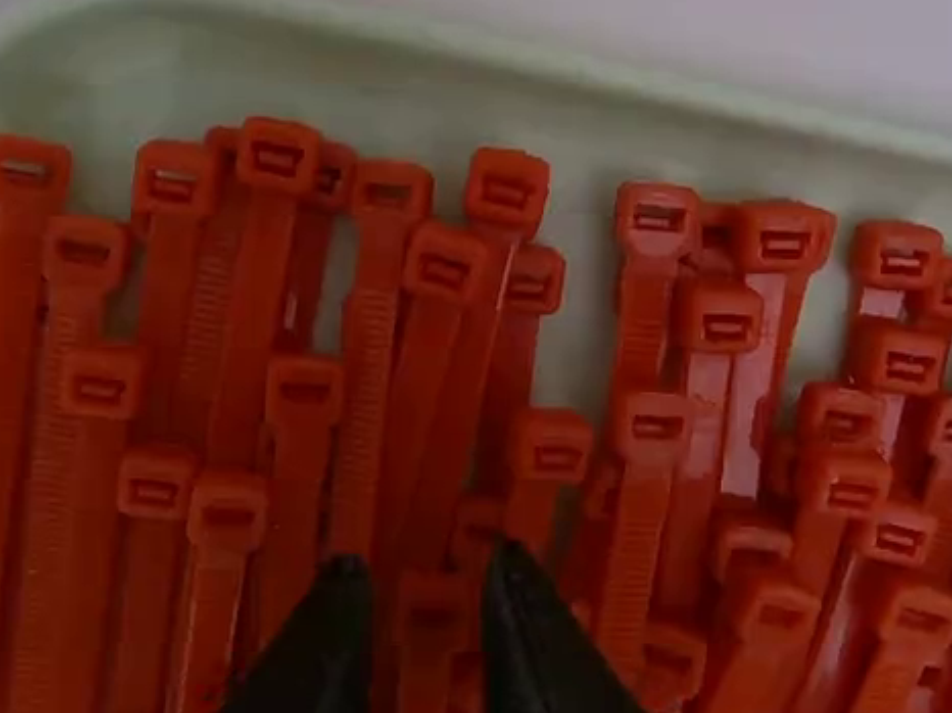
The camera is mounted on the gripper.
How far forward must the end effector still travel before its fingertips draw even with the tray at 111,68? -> 30 mm
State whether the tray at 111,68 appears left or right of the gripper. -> left
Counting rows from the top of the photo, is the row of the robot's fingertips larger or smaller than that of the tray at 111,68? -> larger
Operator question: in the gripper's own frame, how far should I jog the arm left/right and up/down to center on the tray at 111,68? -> 39 mm left and 55 mm up
